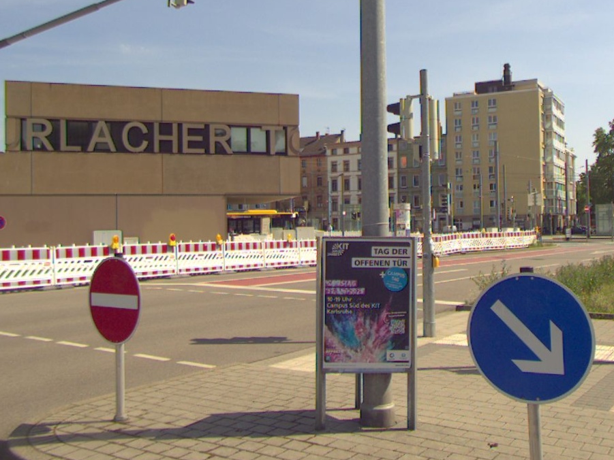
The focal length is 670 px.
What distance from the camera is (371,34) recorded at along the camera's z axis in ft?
15.0

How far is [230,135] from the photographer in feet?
103

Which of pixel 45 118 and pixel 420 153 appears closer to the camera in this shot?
pixel 420 153

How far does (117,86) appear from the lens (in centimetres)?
2988

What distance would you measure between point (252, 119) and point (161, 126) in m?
4.20

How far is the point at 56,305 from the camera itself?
11.7 metres

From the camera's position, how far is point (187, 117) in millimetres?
30778

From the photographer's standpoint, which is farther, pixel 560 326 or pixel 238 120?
pixel 238 120

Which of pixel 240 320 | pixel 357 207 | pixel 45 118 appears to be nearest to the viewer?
pixel 357 207

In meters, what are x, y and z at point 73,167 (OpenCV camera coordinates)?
(-10.10, -2.65, 29.39)

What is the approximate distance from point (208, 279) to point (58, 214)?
49.6 ft

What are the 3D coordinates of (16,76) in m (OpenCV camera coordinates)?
(-12.25, -6.26, 28.66)

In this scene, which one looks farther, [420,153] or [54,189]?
[54,189]

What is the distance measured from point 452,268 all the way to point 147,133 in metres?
16.1

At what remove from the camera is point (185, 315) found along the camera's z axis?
34.6 ft

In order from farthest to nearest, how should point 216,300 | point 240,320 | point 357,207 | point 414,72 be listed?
point 216,300 → point 240,320 → point 414,72 → point 357,207

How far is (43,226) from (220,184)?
7773mm

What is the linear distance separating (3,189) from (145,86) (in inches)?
288

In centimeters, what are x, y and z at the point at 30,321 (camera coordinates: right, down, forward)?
(-394, 125, 976)

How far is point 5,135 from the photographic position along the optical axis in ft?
93.9

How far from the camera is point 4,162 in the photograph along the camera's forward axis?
94.1 ft

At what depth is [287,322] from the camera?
10.1m

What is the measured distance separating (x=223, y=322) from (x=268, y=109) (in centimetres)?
2293
